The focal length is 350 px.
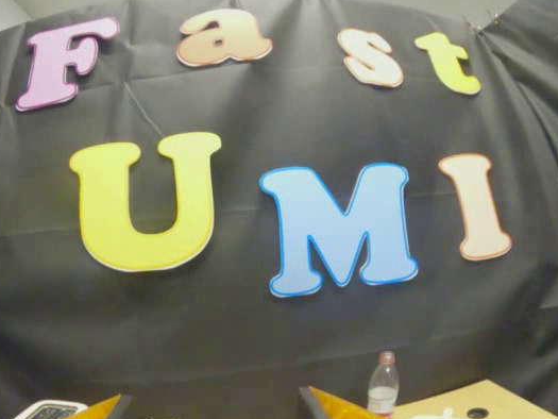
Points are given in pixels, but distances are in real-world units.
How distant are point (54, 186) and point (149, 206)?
25.2 cm

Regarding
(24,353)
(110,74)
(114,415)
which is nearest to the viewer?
(114,415)

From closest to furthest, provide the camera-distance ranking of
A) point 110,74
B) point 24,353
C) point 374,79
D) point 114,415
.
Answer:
point 114,415
point 24,353
point 110,74
point 374,79

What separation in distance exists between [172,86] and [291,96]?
0.312 meters

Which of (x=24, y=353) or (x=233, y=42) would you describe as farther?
(x=233, y=42)

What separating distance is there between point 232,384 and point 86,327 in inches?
14.81

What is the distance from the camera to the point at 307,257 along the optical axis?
751 mm

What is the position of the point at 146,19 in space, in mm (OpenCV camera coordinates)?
(-380, -724, 888)

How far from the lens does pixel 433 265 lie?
0.785 m

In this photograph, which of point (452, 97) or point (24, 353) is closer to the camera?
point (24, 353)

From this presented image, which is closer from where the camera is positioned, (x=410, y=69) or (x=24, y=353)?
(x=24, y=353)

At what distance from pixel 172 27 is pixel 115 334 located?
1012mm

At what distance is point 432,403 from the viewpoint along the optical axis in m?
0.687

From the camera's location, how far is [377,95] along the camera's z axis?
895 mm

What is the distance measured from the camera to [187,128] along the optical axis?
792 mm

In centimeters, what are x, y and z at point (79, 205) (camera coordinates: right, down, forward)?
(-45.8, -2.0, 69.0)

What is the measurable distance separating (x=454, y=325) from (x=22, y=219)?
3.771 ft

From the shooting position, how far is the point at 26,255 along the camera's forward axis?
25.11 inches

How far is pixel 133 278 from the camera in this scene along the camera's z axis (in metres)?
0.674

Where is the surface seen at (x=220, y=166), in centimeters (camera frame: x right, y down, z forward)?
(-13.2, -11.5, 77.4)

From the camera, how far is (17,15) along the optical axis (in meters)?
1.744

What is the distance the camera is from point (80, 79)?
781mm

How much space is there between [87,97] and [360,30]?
0.893 metres
